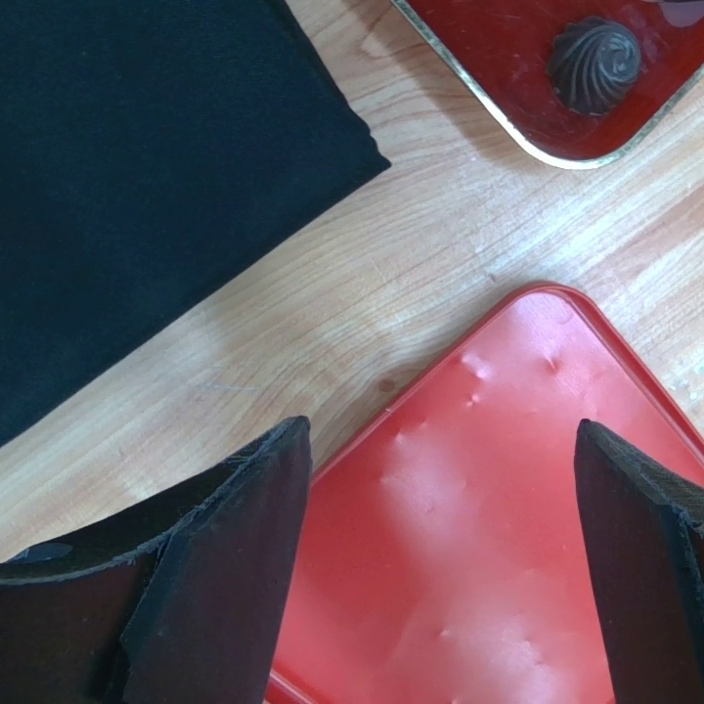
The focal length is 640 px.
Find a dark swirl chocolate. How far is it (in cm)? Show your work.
Position in the image: (594, 65)
Endpoints: (554, 39), (629, 89)
Apparent size = sqrt((629 - 554)**2 + (89 - 39)**2) = 90 px
True size ~ 2.9 cm
Distance = focal length * true size / apparent size = 640 * 2.9 / 90 = 20.6 cm
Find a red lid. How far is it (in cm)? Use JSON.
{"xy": [442, 609], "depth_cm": 25.1}
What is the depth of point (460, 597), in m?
0.251
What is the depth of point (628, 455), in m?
0.116
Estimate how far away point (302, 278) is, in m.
0.210
